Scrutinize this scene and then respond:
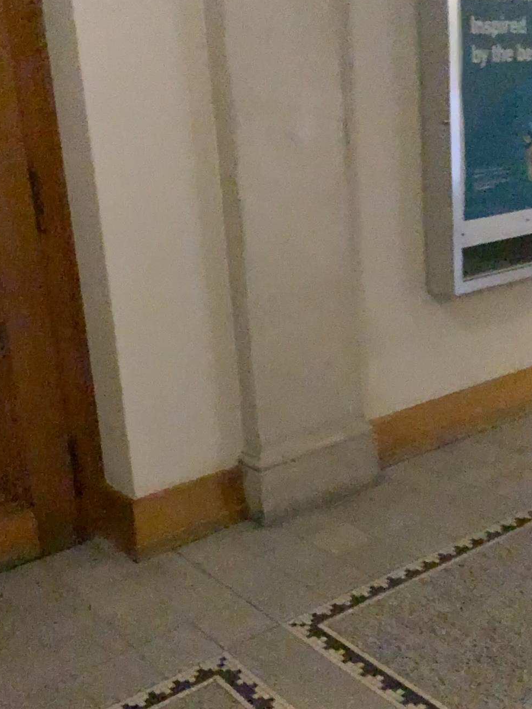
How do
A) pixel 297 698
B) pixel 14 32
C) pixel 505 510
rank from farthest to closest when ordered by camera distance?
pixel 505 510
pixel 14 32
pixel 297 698

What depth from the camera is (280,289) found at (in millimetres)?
3270

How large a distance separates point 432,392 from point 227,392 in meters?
1.13

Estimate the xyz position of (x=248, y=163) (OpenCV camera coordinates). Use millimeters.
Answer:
(-64, -690, 3104)

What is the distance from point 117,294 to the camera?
3.01m

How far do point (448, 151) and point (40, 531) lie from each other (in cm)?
229

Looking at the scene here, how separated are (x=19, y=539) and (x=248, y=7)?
6.84 ft

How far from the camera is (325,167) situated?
3.32m

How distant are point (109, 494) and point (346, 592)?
102 centimetres

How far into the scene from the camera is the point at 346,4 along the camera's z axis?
3337 mm

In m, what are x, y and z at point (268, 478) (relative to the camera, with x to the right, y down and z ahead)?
(0.01, 0.48, 3.37)

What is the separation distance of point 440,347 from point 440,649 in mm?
1760

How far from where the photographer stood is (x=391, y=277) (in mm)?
3735

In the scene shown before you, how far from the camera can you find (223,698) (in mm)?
2371

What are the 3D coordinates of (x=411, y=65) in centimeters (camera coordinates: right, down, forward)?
(61, -122, 362)

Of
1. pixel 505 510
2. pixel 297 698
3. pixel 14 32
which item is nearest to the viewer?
pixel 297 698

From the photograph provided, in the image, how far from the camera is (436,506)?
135 inches

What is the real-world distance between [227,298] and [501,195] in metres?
1.51

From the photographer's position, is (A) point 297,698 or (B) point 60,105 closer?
(A) point 297,698

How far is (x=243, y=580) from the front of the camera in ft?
9.80

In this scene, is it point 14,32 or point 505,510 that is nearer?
point 14,32

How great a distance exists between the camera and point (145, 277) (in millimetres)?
3060
